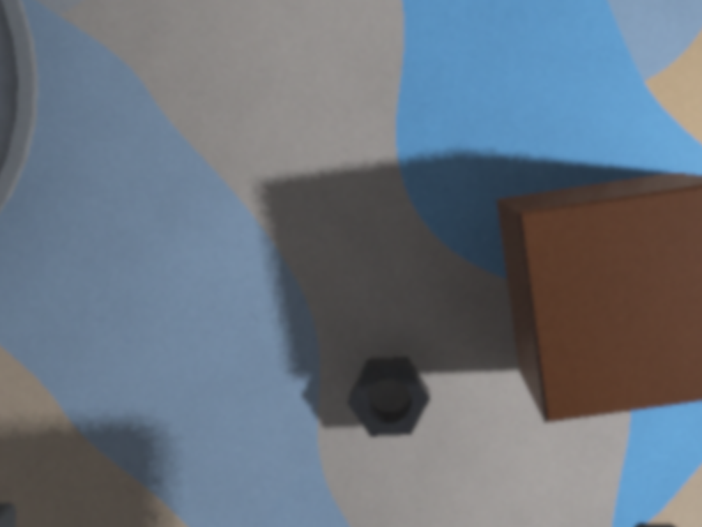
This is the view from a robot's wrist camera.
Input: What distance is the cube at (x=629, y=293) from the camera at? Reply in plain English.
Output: The distance between the lens and the cube at (x=629, y=293) is 16.1 centimetres.
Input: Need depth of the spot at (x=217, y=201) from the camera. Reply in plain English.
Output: From the lens, the spot at (x=217, y=201) is about 20.4 centimetres away.
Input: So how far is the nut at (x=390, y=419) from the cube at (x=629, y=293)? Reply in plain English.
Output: The real-world distance between the nut at (x=390, y=419) and the cube at (x=629, y=293) is approximately 6.6 centimetres.
